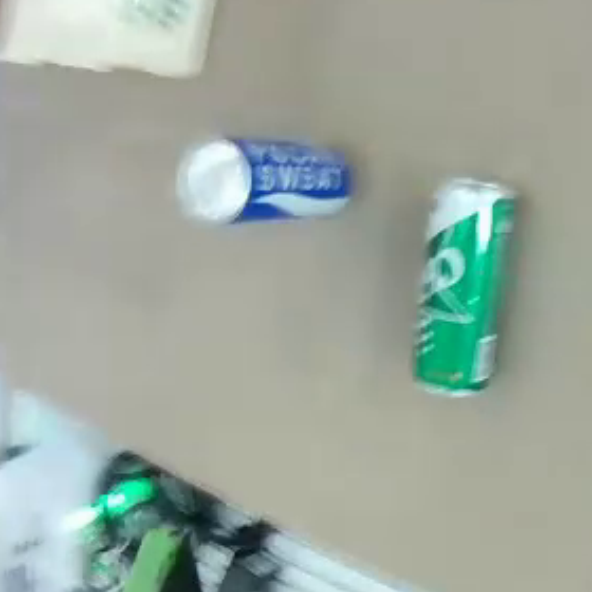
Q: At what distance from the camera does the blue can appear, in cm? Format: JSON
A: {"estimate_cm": 42.9}
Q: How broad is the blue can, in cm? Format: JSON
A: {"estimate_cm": 4.8}
